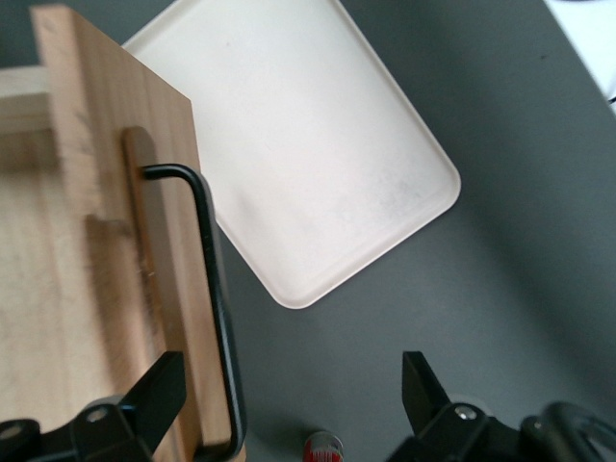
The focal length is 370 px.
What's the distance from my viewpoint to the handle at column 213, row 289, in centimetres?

Roughly 20.0 centimetres.

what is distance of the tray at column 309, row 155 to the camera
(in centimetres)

Roughly 45.1 centimetres.

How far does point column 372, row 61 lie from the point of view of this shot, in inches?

Roughly 17.1 inches.

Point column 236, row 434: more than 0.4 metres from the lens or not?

No.

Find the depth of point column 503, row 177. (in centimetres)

Roughly 44.3 centimetres.

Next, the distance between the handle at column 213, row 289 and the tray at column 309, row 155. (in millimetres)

Roughly 284 millimetres.

